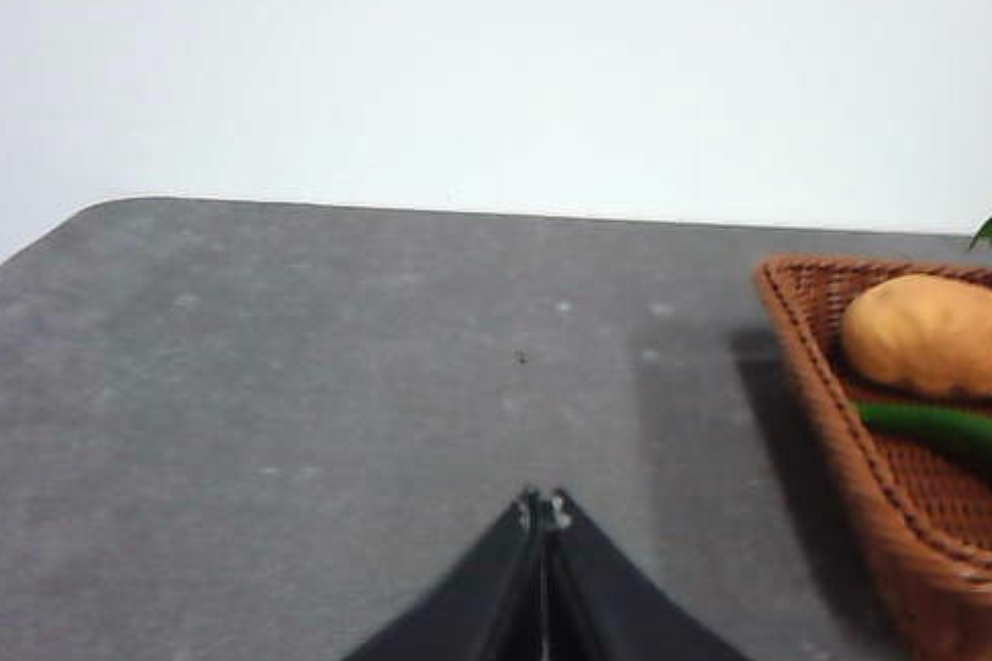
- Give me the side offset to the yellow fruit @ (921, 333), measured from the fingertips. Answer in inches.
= right 7.4
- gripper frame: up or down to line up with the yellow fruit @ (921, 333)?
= down
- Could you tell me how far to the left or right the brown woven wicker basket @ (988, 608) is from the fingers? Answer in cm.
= right 13.3
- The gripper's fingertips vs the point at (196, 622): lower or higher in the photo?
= higher
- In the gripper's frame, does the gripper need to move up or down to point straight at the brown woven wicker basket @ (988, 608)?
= down
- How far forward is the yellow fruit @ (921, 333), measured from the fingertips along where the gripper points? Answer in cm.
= 31.9
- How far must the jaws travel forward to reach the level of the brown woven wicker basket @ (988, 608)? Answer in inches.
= 4.6
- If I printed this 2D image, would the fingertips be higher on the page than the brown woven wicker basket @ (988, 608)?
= yes
